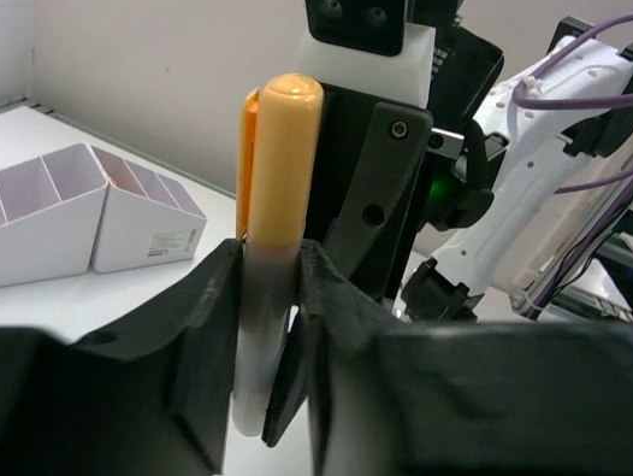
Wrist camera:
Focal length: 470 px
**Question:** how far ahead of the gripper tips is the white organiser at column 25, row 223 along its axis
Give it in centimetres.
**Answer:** Approx. 20.0 centimetres

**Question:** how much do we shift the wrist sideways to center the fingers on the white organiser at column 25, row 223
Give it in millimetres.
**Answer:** Left: 263 millimetres

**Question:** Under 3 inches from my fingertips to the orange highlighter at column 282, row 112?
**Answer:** Yep

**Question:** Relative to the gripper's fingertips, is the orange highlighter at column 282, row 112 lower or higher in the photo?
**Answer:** Higher

